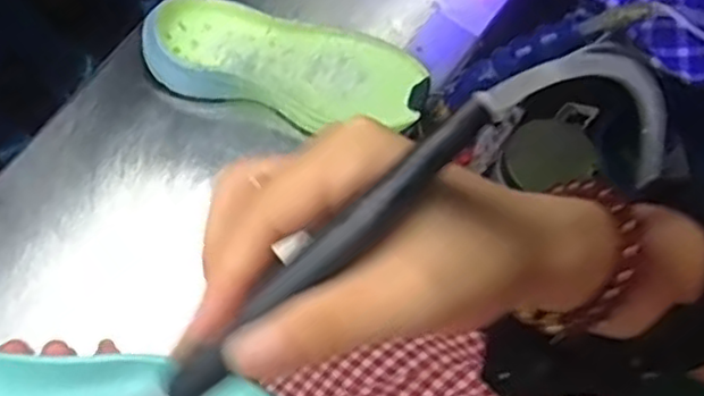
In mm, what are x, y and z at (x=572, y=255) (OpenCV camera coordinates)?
(68, 18, 252)

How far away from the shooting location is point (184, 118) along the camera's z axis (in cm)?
62.5

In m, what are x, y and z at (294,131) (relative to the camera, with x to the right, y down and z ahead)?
(-0.047, -0.055, 0.627)

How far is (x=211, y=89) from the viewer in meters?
0.600

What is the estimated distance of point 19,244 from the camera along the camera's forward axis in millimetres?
564

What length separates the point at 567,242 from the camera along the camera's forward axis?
0.830 feet

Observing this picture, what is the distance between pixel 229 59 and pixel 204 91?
0.110 feet

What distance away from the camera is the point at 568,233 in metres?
0.255

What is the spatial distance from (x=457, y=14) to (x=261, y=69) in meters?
0.185

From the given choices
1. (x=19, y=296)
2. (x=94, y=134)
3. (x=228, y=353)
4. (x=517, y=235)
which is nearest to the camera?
(x=228, y=353)

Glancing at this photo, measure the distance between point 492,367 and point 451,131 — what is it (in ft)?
0.509

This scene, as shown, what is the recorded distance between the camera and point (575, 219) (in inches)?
10.26

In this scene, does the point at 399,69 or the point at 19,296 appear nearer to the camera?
the point at 19,296

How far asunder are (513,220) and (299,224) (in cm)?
6.8

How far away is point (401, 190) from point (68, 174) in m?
0.446

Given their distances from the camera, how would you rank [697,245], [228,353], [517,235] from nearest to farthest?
[228,353]
[517,235]
[697,245]

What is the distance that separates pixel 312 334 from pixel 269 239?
1.11 inches

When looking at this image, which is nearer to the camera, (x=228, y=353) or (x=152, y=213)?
(x=228, y=353)

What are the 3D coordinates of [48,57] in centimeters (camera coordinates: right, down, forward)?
(-31.1, -14.5, 75.8)

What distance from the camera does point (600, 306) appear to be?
27.5cm

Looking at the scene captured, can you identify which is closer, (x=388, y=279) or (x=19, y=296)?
(x=388, y=279)

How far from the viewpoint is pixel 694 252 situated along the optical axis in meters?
0.289

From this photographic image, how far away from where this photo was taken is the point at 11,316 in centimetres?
54.3
